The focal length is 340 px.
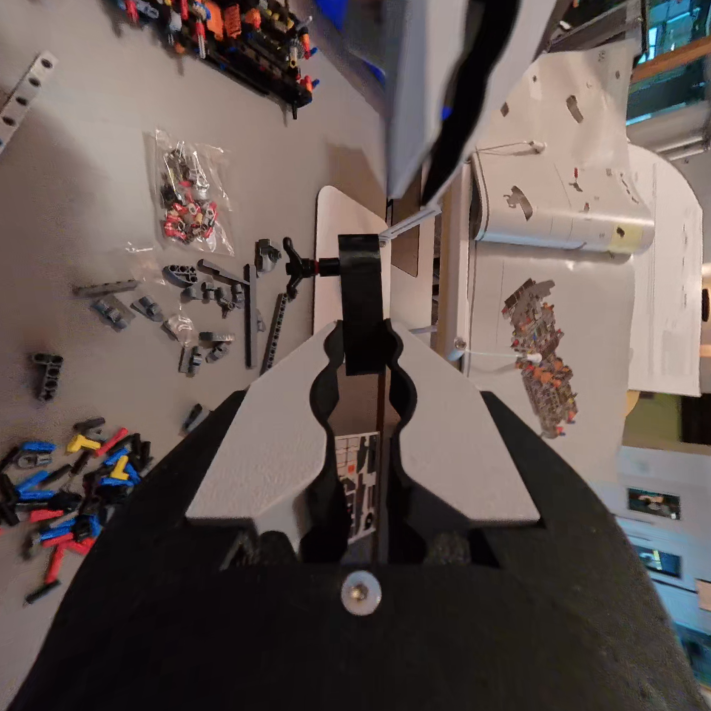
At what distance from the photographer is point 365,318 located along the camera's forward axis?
0.14 metres

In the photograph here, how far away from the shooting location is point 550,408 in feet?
1.18

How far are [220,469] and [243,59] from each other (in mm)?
402

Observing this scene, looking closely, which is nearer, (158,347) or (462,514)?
(462,514)

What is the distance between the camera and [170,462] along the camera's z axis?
0.07 metres

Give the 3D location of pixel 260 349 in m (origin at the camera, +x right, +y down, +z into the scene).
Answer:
(-0.099, -0.007, 0.363)

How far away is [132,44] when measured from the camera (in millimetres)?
270

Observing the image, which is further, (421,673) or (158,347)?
(158,347)

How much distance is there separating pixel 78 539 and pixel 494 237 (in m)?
0.42

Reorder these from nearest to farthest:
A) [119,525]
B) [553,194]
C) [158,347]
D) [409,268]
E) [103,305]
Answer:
1. [119,525]
2. [103,305]
3. [158,347]
4. [553,194]
5. [409,268]

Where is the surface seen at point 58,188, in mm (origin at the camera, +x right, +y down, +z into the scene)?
(-198, -113, 236)

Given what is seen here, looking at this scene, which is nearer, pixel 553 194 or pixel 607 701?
pixel 607 701

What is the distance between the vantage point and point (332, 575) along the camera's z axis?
0.168 feet

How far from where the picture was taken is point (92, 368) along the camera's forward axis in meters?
0.25

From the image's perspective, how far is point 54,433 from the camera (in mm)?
235

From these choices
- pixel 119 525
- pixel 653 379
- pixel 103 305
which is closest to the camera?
pixel 119 525

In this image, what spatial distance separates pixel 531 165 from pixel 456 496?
1.302 ft

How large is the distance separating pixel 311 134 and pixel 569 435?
459 mm

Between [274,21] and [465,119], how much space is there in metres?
0.32

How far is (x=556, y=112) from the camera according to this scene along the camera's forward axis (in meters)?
0.37

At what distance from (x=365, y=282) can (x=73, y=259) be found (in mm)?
229

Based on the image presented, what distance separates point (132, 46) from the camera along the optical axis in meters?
0.27

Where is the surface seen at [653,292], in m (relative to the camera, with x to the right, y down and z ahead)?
(0.350, -0.075, 0.390)
